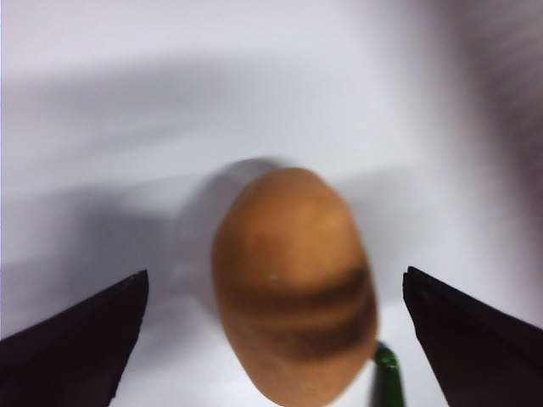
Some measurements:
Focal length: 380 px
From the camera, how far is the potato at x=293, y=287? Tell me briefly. Depth: 12.9 centimeters.
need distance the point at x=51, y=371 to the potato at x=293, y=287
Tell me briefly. The distance is about 7.5 centimeters.
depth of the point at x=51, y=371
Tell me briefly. About 7.0 centimeters from the camera.
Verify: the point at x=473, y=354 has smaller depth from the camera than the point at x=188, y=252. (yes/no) Yes.
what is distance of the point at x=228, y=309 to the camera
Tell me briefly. About 13.8 centimeters.
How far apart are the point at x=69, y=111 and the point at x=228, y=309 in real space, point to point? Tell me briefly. The distance is about 13.1 centimeters.
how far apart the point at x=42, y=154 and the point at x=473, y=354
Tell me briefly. 19.6 centimeters or so.
